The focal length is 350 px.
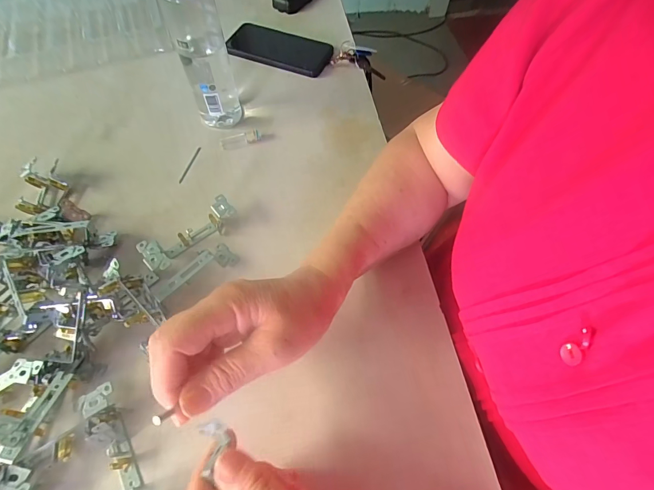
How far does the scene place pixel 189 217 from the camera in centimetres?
40.9

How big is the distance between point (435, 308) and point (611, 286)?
7.27 inches

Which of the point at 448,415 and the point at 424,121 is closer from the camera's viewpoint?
the point at 448,415

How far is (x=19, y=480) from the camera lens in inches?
10.48

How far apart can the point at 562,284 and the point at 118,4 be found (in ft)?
2.340

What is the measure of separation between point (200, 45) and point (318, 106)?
0.167 meters

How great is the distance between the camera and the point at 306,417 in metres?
0.307

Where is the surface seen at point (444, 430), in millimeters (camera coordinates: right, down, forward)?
(105, 166, 309)

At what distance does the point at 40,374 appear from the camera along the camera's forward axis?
0.984ft

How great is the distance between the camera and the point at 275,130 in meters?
0.480

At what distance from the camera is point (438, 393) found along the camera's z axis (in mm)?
319

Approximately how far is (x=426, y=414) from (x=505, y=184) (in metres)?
0.213

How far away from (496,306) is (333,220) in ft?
0.745

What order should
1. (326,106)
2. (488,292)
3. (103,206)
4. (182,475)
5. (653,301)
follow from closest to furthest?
(653,301)
(488,292)
(182,475)
(103,206)
(326,106)

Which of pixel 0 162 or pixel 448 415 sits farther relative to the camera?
pixel 0 162

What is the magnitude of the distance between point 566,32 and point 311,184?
0.291 meters

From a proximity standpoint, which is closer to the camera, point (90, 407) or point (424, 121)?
point (90, 407)

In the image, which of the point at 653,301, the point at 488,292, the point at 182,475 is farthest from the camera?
the point at 182,475

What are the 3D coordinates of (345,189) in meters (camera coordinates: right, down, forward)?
(0.023, -0.070, 0.437)

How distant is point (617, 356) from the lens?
0.566 feet

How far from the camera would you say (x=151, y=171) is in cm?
44.1

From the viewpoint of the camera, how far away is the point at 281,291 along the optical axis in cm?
24.3

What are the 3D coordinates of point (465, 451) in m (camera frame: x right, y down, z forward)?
(0.121, 0.181, 0.303)
